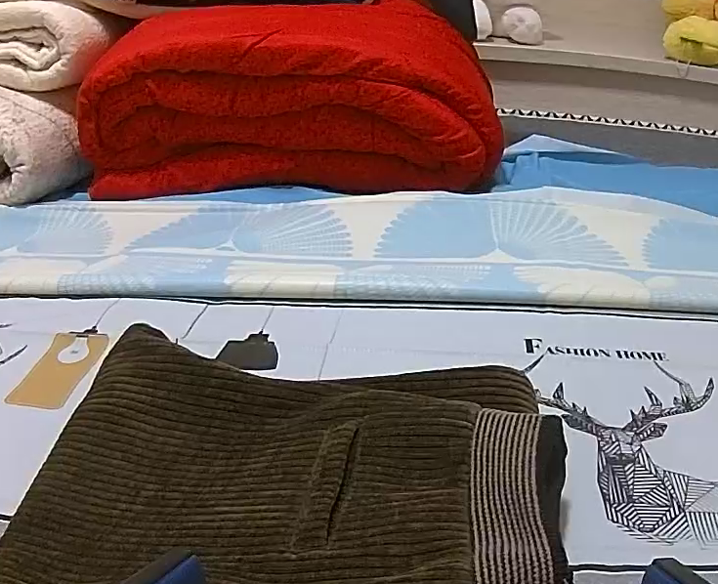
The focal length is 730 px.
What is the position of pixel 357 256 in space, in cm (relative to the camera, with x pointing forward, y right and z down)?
(80.2, -0.2, -3.9)

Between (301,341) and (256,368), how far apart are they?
5.7 centimetres

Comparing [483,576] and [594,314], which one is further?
[594,314]

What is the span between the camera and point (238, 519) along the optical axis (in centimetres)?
37.3

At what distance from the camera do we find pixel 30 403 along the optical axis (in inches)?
22.35

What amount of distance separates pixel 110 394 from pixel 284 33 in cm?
58.2

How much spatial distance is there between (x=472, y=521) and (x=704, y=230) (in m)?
0.67

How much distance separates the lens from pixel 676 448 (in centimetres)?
48.5

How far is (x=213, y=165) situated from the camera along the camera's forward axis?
3.232 feet

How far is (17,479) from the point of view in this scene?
1.576 ft

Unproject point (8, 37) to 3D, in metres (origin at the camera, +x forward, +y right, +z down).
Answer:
(0.991, -0.540, -0.403)

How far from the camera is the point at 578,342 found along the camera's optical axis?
2.056 feet

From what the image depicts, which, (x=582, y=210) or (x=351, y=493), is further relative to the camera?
(x=582, y=210)

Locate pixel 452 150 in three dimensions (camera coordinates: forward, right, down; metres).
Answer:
(0.923, 0.117, -0.182)

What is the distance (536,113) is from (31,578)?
1248 mm

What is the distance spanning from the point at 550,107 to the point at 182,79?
0.76 m

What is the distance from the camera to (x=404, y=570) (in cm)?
32.2

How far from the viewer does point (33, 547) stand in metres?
0.36

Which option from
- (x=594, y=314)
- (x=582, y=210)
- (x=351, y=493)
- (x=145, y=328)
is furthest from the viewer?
(x=582, y=210)

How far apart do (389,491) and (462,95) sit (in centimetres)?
65.8

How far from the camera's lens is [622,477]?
0.46 metres

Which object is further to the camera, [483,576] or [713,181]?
[713,181]

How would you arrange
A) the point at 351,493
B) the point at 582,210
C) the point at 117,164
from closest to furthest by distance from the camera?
1. the point at 351,493
2. the point at 582,210
3. the point at 117,164
